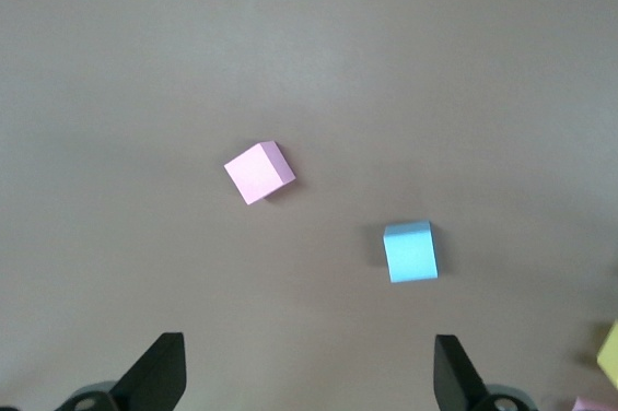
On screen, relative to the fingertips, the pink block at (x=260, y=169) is higher.
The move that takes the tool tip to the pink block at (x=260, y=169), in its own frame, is 0.089m left, 0.066m up and 0.403m forward.
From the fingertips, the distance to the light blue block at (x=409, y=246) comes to 0.386m.
